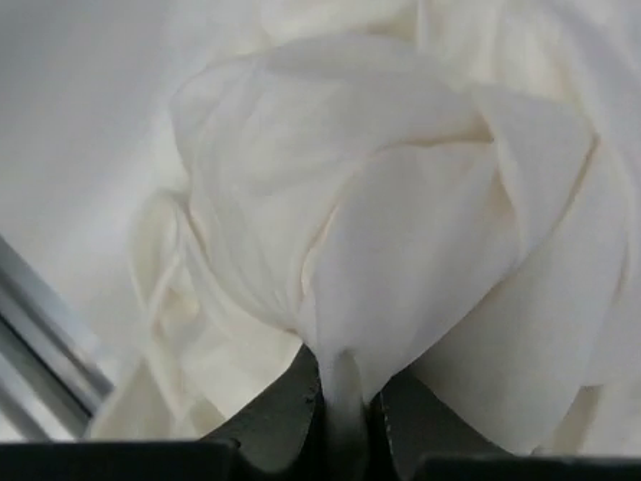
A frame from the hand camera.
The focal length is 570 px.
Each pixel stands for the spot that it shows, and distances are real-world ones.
The direct distance between the point at (294, 303) and the point at (46, 392) works out to 8 inches.
The direct distance between the point at (625, 432) and the point at (9, 140) works out to 14 inches.
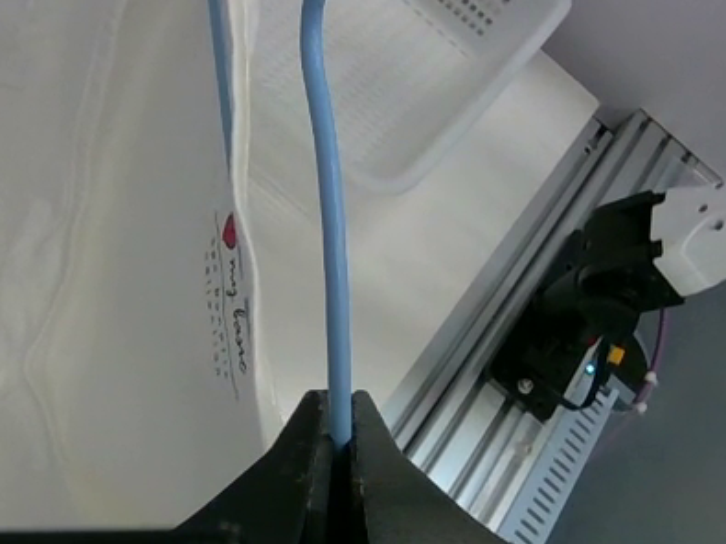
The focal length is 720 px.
The direct distance between the point at (725, 210) and the point at (425, 453) works out to 11 inches.
The direct distance between the point at (315, 322) and the point at (287, 236) works out to 3 inches.
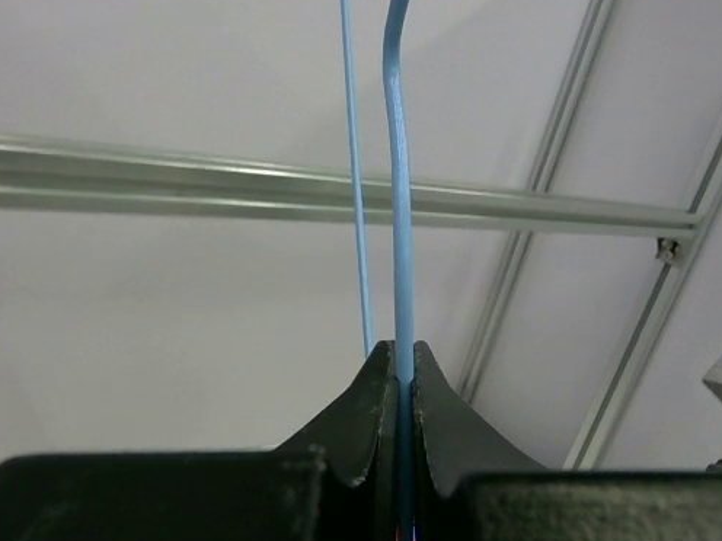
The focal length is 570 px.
The direct distance between the point at (507, 272) and the point at (35, 42) works out to 30 inches.
The direct distance between the point at (521, 390) and the point at (424, 253) works out to 13 inches.
